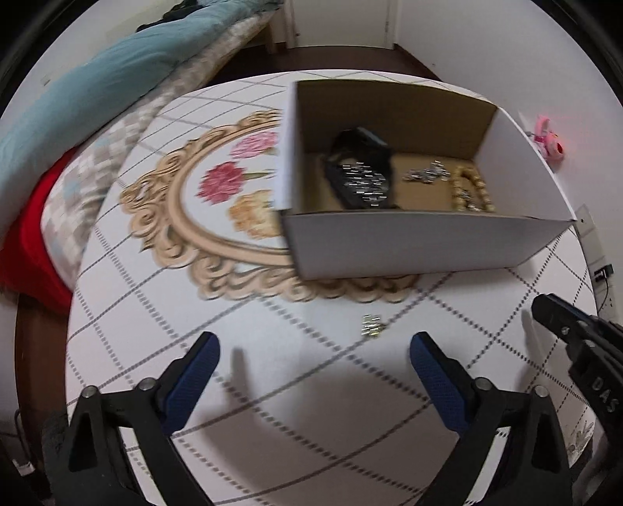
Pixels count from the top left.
i need the depth for the surface at x=288, y=276
A rough figure will do.
Answer:
around 15cm
Is it the surface at x=438, y=77 or the surface at x=497, y=163 that's closer to the camera?
Answer:
the surface at x=497, y=163
How far from the camera would you say the surface at x=164, y=351 is? A rough figure will do.
Answer:
around 13cm
